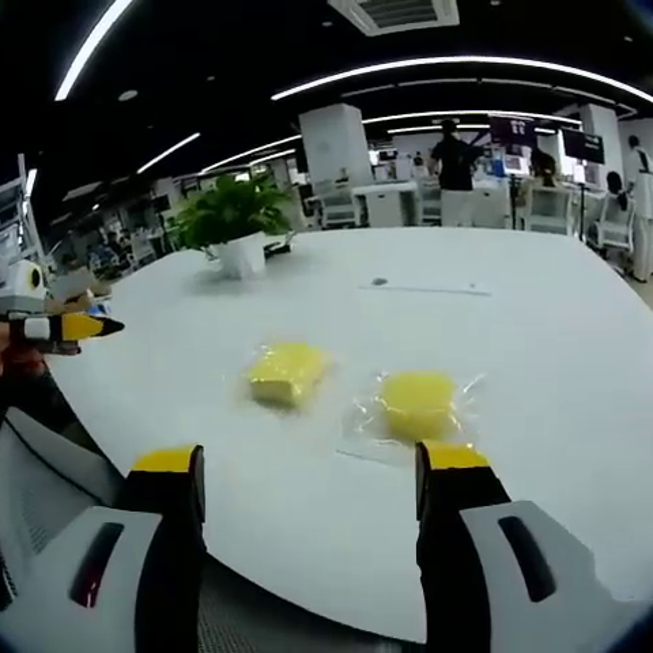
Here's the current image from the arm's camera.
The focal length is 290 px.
The squarish block located at <286, 373> is roughly 9cm across.
The vector from the rounder block located at <418, 403> to the table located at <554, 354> has a length of 26cm.
Of the plant and the rounder block located at <418, 403>, the more remote from the camera is the plant.
